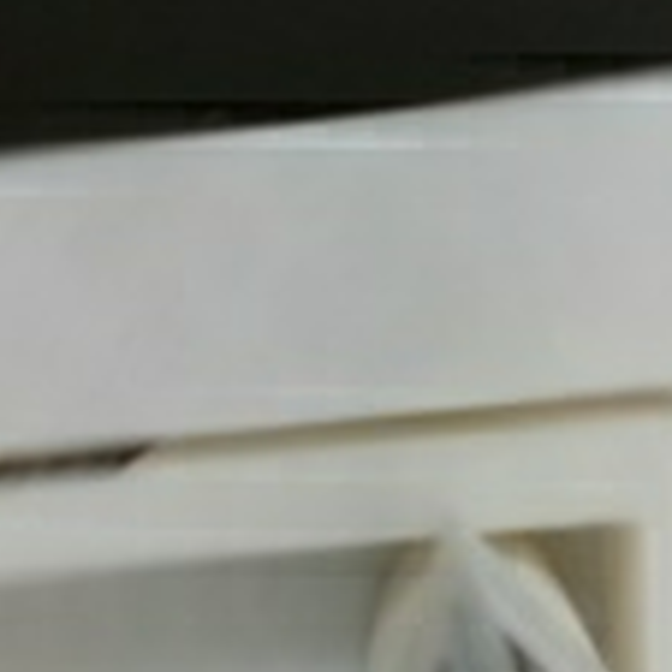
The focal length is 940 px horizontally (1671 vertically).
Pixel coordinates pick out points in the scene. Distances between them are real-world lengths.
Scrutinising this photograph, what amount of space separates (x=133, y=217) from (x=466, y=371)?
0.134 feet

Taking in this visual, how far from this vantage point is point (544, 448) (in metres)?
0.111

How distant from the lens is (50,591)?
142 millimetres

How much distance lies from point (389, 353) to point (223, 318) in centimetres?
2.0

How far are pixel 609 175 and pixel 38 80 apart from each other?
0.273 feet

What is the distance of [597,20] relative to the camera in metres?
0.137

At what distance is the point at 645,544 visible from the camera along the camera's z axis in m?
0.110

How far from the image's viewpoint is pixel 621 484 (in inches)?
4.35

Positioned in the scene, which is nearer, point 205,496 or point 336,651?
point 205,496

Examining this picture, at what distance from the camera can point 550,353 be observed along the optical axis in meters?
0.111

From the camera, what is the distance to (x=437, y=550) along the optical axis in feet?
0.369

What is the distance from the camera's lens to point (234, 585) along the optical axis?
140mm

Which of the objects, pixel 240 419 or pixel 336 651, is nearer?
pixel 240 419

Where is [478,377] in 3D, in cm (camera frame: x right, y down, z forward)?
(1.7, 0.3, 11.1)

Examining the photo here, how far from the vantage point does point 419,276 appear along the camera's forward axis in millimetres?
111

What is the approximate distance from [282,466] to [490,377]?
0.084 ft

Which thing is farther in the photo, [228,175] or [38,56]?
[38,56]

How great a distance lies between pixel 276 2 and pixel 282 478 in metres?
0.046

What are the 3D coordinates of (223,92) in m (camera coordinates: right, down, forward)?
(-0.017, -0.020, 0.141)

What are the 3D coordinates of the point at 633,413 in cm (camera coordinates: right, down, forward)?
(3.6, 0.5, 11.1)
